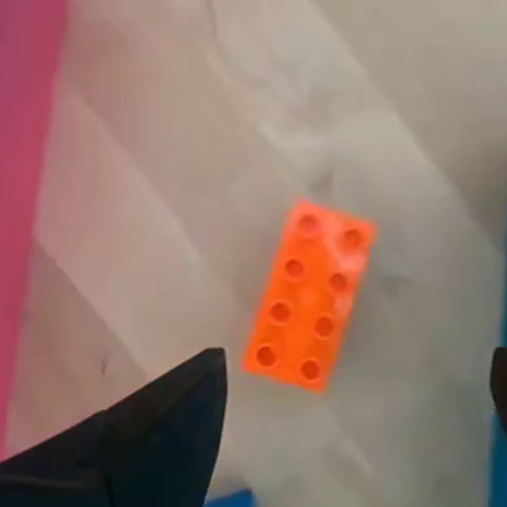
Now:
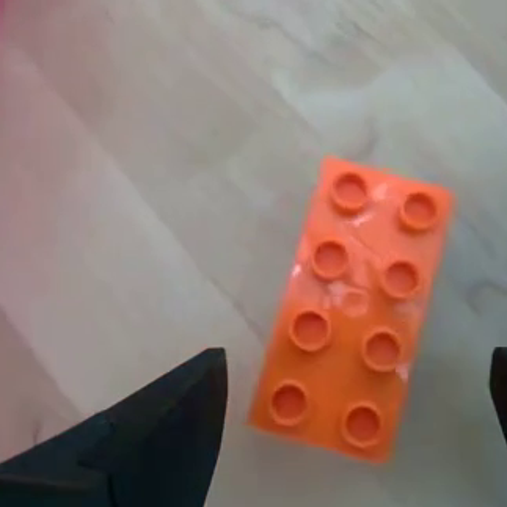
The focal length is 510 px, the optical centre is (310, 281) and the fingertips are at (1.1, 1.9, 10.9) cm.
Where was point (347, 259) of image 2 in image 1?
[304, 271]
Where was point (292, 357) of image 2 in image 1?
[269, 329]
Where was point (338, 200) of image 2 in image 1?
[299, 233]
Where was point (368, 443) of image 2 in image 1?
[313, 380]
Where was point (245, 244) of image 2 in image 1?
[241, 247]
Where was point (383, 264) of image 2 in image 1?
[327, 275]
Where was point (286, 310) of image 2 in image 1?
[266, 301]
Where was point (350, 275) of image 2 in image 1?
[306, 281]
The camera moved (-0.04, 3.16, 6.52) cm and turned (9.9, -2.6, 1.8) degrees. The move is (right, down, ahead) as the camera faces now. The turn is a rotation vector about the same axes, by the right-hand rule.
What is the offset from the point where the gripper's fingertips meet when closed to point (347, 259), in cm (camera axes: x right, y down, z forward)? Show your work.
Same point in image 1: (304, 271)
Lens distortion: small
With the camera's turn undone = (304, 271) rotated by (-9.9, 2.6, -1.8) degrees = (328, 360)
Disparity in y = 360 − 259 = 101 px
Pixels from centre = 360 − 281 = 79 px
Depth = (focal length × move down − pixels from centre × move ahead) ÷ disparity = (510 × 3.16 − 79 × 6.52) ÷ 101 = (1611.6 − 515.08) ÷ 101 = 1096.52 ÷ 101 = 10.9 cm
Right of the camera = (x − centre x) × depth ÷ focal length = (347 − 310) × 10.9 ÷ 510 = 0.8 cm
Down from the camera = (y − centre y) × depth ÷ focal length = (259 − 281) × 10.9 ÷ 510 = -0.5 cm
Offset = (right, down, depth) − fingertips = (0.8, -0.5, 10.9) − (1.1, 1.9, 10.9) = (-0.3, -2.4, 0.0) cm
Between the fingers? no
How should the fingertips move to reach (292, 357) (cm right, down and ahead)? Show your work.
Same point in image 1: (269, 329)
Lens distortion: small
With the camera's turn undone = (269, 329) rotated by (-9.9, 2.6, -1.8) degrees = (294, 421)
Disparity in y = 421 − 357 = 64 px
Pixels from centre = 421 − 281 = 140 px
Depth = (focal length × move down − pixels from centre × move ahead) ÷ disparity = (510 × 3.16 − 140 × 6.52) ÷ 64 = (1611.6 − 912.8) ÷ 64 = 698.8 ÷ 64 = 10.9 cm
Right of the camera = (x − centre x) × depth ÷ focal length = (292 − 310) × 10.9 ÷ 510 = -0.4 cm
Down from the camera = (y − centre y) × depth ÷ focal length = (357 − 281) × 10.9 ÷ 510 = 1.6 cm
Offset = (right, down, depth) − fingertips = (-0.4, 1.6, 10.9) − (1.1, 1.9, 10.9) = (-1.5, -0.3, 0.0) cm
Between the fingers? yes
